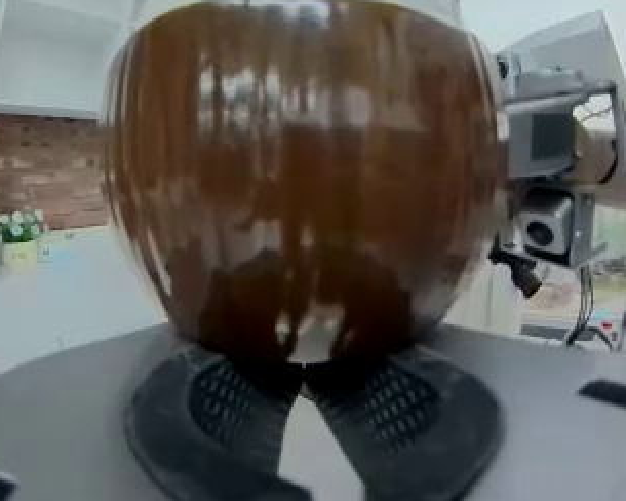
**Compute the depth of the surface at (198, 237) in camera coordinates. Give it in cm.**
about 6.4 cm

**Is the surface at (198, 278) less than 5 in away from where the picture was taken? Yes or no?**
yes

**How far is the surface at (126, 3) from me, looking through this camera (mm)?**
about 735 mm

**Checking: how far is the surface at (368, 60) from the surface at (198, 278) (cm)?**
about 5.9 cm

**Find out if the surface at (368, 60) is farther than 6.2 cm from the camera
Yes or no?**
no

